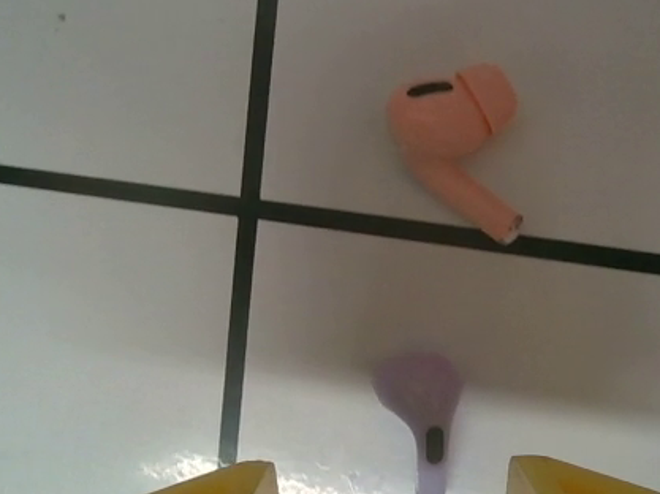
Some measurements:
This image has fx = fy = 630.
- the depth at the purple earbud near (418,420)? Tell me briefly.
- I'd estimate 12.0 cm.
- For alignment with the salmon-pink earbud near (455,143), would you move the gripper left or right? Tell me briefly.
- Right!
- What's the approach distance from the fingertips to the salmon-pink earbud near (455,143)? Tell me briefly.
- It's 3.4 cm.
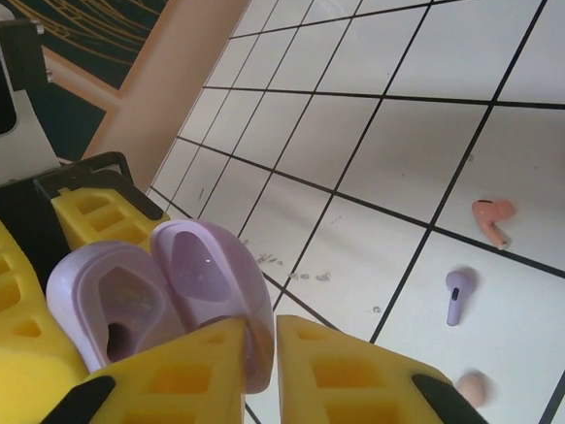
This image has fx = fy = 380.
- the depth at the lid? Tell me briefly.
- I'd estimate 9.1 cm.
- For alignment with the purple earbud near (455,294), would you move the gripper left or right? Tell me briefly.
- Right!
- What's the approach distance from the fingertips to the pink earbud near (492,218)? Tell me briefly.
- It's 13.6 cm.
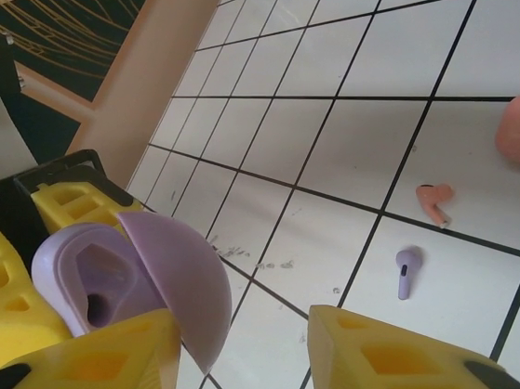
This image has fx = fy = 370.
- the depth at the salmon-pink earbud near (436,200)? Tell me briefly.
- I'd estimate 24.9 cm.
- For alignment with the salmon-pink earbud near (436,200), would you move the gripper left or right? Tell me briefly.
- Right!
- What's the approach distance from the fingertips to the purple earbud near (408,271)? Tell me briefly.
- It's 12.4 cm.
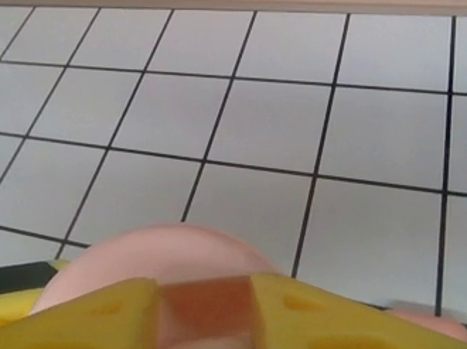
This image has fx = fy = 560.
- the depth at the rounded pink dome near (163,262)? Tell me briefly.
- I'd estimate 9.7 cm.
